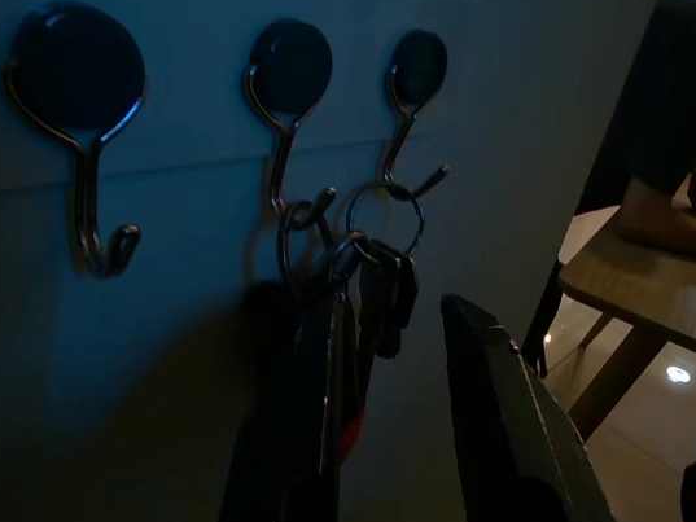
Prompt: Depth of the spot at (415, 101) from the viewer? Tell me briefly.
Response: The camera is 5.9 inches from the spot at (415, 101).

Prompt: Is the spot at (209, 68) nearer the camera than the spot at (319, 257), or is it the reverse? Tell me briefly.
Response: The spot at (209, 68) is nearer the lens.

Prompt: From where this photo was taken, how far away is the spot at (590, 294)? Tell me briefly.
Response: The camera is 28.0 inches from the spot at (590, 294).

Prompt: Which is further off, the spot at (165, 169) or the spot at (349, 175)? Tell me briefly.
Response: The spot at (349, 175) lies farther out.

